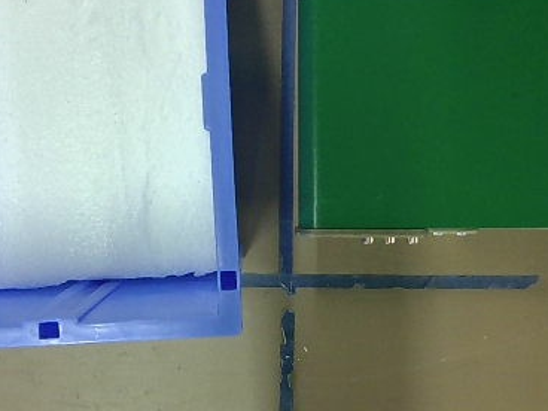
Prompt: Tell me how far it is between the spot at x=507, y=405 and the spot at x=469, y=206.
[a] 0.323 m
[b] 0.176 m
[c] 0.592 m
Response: b

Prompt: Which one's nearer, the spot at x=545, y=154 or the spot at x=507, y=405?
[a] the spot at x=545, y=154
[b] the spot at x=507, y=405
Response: a

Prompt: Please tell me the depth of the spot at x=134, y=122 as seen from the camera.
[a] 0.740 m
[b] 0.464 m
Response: b

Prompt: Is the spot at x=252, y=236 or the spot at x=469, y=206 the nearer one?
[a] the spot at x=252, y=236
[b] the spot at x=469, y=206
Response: b

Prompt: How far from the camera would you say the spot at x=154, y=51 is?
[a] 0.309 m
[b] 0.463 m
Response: b

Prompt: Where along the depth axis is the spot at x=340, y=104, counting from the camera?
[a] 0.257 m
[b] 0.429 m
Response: b

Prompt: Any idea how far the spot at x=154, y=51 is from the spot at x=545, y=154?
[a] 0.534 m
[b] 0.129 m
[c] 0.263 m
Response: c

